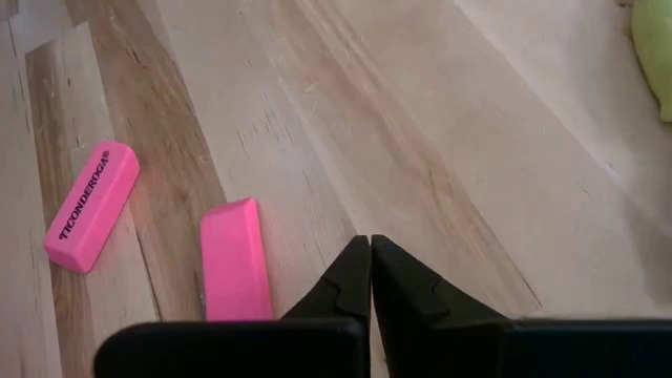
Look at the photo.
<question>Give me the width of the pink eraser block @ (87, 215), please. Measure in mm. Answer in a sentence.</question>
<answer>The breadth of the pink eraser block @ (87, 215) is about 23 mm.</answer>
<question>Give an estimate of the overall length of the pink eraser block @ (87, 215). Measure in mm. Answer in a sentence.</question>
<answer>The longest measurement of the pink eraser block @ (87, 215) is around 58 mm.</answer>
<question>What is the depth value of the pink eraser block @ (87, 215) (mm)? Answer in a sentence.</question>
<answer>The pink eraser block @ (87, 215) lies at roughly 147 mm from the camera.</answer>
